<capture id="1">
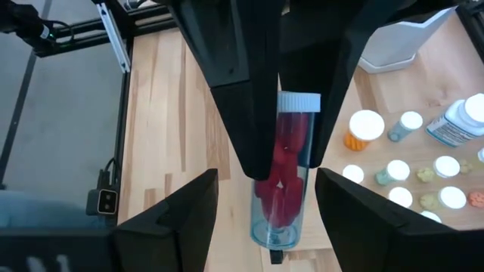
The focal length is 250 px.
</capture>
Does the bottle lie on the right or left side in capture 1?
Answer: Right.
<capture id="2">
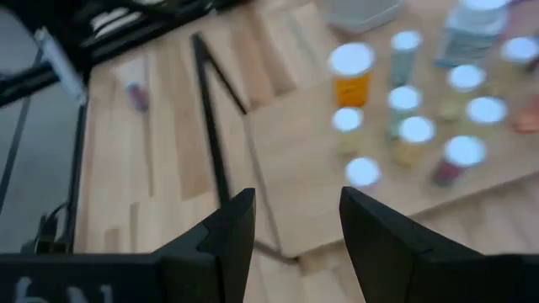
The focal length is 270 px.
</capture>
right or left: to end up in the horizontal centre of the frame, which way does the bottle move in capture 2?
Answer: Left.
